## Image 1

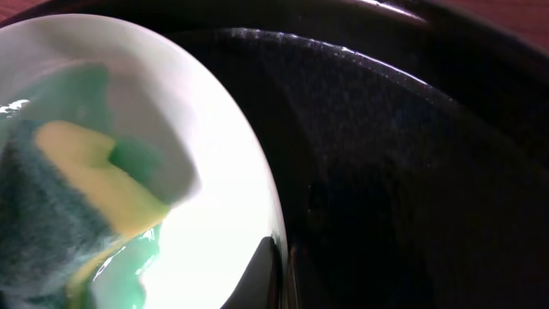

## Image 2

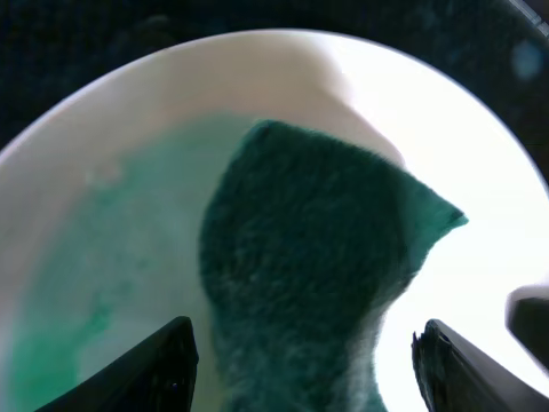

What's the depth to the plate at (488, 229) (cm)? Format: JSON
{"value_cm": 12.9}

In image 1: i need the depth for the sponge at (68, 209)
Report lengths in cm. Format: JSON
{"value_cm": 13.0}

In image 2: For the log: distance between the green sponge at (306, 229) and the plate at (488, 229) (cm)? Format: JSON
{"value_cm": 6.9}

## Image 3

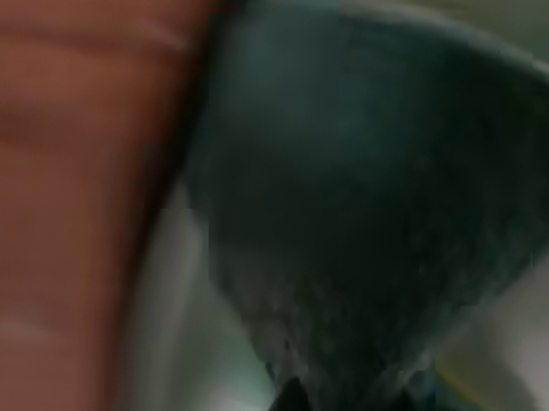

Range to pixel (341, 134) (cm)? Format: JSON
{"value_cm": 11.8}

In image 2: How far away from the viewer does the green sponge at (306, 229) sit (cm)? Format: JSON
{"value_cm": 11.8}

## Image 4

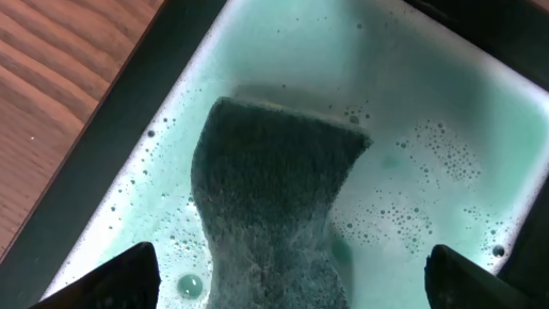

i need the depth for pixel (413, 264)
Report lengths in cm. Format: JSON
{"value_cm": 16.2}

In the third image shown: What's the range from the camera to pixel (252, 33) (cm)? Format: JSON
{"value_cm": 12.5}

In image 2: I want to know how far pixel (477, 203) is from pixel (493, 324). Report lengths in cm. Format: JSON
{"value_cm": 4.5}

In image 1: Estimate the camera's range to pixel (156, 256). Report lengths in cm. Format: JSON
{"value_cm": 11.8}

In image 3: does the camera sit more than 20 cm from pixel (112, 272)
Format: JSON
{"value": false}

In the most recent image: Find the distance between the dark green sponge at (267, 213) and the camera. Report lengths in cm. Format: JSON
{"value_cm": 12.6}

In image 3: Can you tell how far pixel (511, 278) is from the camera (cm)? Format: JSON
{"value_cm": 11.7}

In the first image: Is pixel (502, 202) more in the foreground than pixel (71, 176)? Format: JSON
{"value": true}

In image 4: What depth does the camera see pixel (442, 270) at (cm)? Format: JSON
{"value_cm": 8.5}

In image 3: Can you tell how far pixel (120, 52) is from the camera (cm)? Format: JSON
{"value_cm": 13.5}

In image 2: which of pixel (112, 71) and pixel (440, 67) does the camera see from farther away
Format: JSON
{"value": "pixel (440, 67)"}

